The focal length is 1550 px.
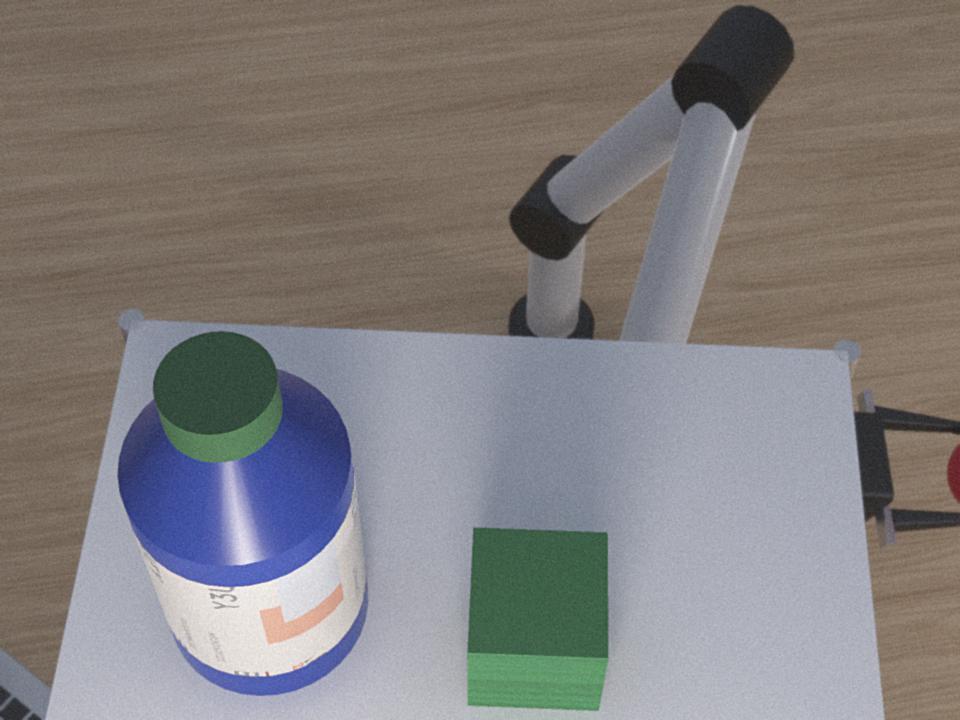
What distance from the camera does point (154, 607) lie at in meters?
0.476

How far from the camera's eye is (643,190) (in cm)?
136.3

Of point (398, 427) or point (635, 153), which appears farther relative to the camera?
point (635, 153)

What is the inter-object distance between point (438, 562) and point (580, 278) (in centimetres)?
71.8

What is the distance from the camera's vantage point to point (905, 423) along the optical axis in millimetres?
1058

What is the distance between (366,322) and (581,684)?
858 millimetres

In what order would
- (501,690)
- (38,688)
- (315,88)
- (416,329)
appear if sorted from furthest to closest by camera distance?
(315,88), (416,329), (38,688), (501,690)

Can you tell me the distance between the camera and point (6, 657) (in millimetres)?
1102

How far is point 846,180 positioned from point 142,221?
24.28 inches

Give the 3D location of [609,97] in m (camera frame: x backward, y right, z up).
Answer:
(-1.425, 0.119, 0.241)

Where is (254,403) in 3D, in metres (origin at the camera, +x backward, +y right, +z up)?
(-0.372, -0.054, -0.010)

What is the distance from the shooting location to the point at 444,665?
1.528ft

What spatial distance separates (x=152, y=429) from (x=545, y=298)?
2.650 ft

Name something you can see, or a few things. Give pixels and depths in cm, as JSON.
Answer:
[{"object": "cube", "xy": [538, 619], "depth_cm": 43.2}]

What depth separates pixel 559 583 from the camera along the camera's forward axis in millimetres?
438

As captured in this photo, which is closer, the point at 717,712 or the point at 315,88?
the point at 717,712

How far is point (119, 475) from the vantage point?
1.320 ft

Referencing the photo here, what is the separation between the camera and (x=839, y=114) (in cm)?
141.5
